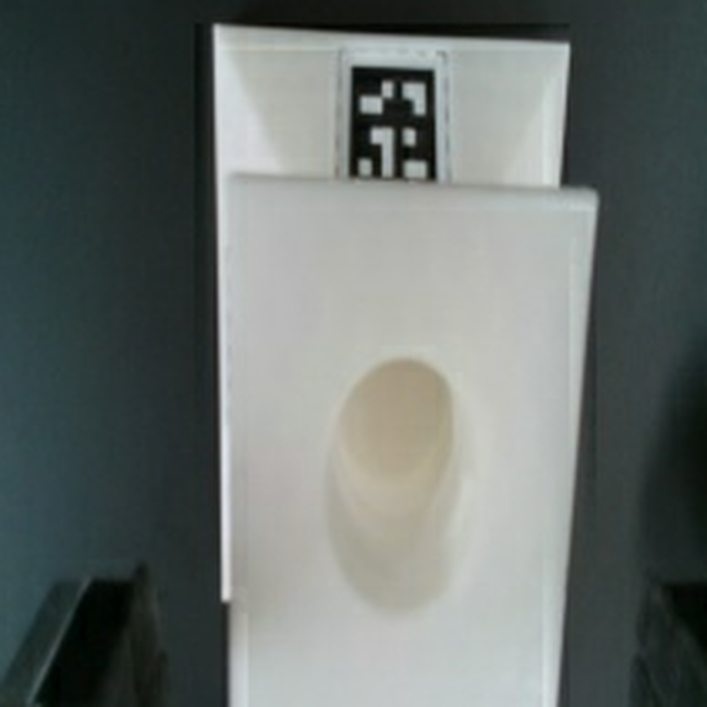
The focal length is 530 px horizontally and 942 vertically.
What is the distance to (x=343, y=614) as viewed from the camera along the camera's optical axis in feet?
0.287

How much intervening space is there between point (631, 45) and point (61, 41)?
0.147m

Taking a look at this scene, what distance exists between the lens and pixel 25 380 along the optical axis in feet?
0.487

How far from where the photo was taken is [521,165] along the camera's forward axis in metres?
0.139

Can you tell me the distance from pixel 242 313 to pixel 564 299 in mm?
50

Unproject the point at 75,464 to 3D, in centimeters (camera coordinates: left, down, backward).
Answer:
(7.9, 1.8, -15.2)

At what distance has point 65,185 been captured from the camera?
0.463 ft

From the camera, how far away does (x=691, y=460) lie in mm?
152

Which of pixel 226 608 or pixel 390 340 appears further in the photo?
pixel 226 608

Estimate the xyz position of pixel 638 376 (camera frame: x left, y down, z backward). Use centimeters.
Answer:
(-8.0, 0.4, -14.9)

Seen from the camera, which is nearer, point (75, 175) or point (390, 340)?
point (390, 340)

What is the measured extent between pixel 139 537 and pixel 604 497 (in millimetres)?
135

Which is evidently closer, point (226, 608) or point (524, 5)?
point (524, 5)

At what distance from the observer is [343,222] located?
7.9 cm

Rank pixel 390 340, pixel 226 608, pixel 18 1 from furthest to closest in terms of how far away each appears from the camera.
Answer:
1. pixel 226 608
2. pixel 18 1
3. pixel 390 340

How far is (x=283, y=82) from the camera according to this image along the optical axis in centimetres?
13.3

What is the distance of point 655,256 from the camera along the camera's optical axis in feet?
0.472

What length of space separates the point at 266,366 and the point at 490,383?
35mm

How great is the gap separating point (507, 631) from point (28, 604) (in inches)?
5.51

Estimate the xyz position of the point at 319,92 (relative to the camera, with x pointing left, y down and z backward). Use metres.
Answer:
(0.008, -0.037, -0.131)

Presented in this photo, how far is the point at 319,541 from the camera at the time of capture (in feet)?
0.282

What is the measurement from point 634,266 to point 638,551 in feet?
0.158

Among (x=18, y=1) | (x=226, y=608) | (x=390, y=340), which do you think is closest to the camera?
(x=390, y=340)
